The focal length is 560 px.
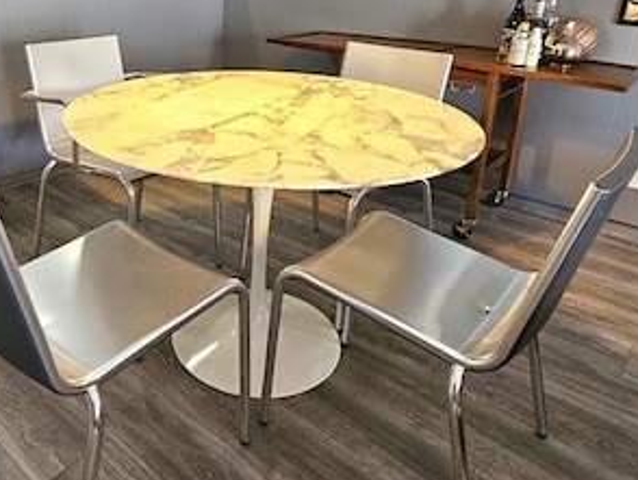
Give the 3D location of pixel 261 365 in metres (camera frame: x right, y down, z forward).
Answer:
(-0.18, 0.34, 1.68)

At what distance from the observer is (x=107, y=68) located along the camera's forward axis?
205 cm

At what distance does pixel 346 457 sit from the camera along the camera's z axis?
4.89 ft

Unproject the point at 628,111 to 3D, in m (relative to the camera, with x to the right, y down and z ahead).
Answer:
(1.23, -0.56, 2.51)

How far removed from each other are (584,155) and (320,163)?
1.90m

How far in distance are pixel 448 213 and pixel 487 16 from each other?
3.02ft

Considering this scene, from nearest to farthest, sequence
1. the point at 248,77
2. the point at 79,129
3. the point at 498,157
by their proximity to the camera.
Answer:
the point at 79,129, the point at 248,77, the point at 498,157

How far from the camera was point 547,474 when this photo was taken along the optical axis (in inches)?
60.6

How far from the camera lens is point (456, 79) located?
2341 mm

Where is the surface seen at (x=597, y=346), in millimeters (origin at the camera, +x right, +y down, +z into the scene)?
(817, 291, 1999)

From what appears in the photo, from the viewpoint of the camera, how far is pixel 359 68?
85.0 inches

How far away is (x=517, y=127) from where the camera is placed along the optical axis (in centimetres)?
254

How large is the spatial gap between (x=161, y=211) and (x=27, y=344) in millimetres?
1681

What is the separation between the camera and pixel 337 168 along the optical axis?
1.15 meters

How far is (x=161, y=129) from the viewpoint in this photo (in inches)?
49.3

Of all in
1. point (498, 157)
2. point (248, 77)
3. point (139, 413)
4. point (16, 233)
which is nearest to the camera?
point (139, 413)

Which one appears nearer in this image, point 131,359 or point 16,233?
point 131,359

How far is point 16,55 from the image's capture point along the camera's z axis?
237 centimetres

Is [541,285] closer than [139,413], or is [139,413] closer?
[541,285]

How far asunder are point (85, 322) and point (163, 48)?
238 centimetres

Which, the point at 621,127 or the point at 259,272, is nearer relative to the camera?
the point at 259,272

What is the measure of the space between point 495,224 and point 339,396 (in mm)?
1340

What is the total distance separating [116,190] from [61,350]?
5.70 feet
